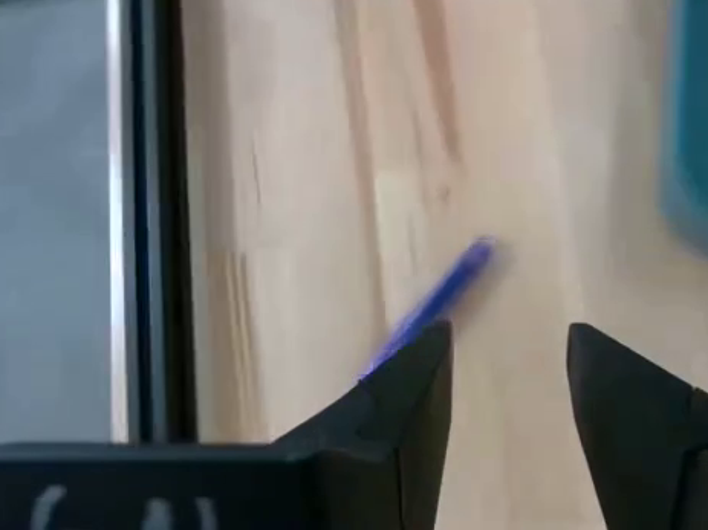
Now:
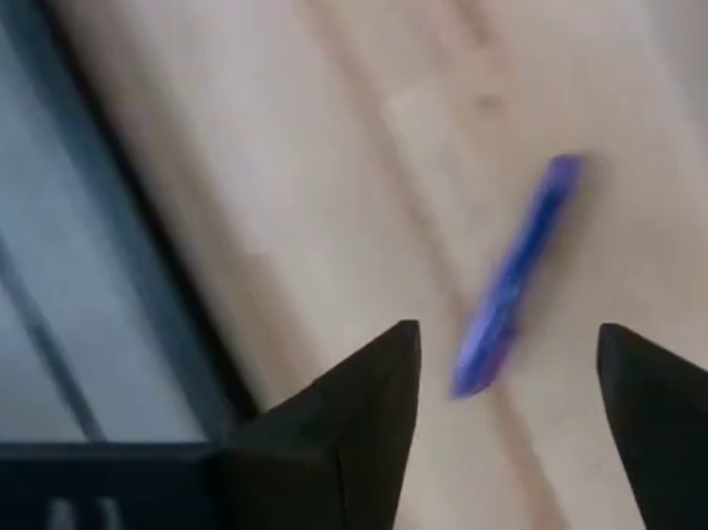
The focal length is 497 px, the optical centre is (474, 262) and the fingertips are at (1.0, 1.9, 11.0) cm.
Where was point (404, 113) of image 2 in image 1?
[385, 185]
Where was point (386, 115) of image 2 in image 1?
[374, 183]
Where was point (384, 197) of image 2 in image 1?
[353, 238]
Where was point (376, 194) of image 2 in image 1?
[348, 234]
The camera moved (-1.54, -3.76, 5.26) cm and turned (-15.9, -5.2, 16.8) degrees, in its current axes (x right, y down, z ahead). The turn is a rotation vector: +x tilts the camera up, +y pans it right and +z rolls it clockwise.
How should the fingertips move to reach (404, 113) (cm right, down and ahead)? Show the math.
Same point in image 1: (385, 185)
Lens distortion: small
With the camera's turn undone = (385, 185) rotated by (15.9, 5.2, -16.8) degrees = (385, 63)
Shift in y = 63 - 113 = -50 px
Pixels from centre = 63 - 262 = -199 px
Depth = (focal length * move down - pixels from centre * move ahead) / shift = (497 * (-3.76) - (-199) * 5.26) / (-50) = (-1868.72 - (-1046.74)) / (-50) = -821.98 / (-50) = 16.4 cm
Right of the camera = (x - centre x) * depth / focal length = (404 - 474) * 16.4 / 497 = -2.3 cm
Down from the camera = (y - centre y) * depth / focal length = (113 - 262) * 16.4 / 497 = -4.9 cm
From the fingertips = (right, down, depth) - fingertips = (-2.3, -4.9, 16.4) - (1.0, 1.9, 11.0) = (-3.3, -6.8, 5.4) cm
Between the fingers? no
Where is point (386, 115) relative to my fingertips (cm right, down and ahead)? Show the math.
Same point in image 1: (374, 183)
Lens distortion: small
With the camera's turn undone = (374, 183) rotated by (15.9, 5.2, -16.8) degrees = (373, 65)
Shift in y = 65 - 115 = -50 px
Pixels from centre = 65 - 262 = -197 px
Depth = (focal length * move down - pixels from centre * move ahead) / shift = (497 * (-3.76) - (-197) * 5.26) / (-50) = (-1868.72 - (-1036.22)) / (-50) = -832.5 / (-50) = 16.6 cm
Right of the camera = (x - centre x) * depth / focal length = (386 - 474) * 16.6 / 497 = -2.9 cm
Down from the camera = (y - centre y) * depth / focal length = (115 - 262) * 16.6 / 497 = -4.9 cm
From the fingertips = (right, down, depth) - fingertips = (-2.9, -4.9, 16.6) - (1.0, 1.9, 11.0) = (-3.9, -6.8, 5.6) cm
Between the fingers? no
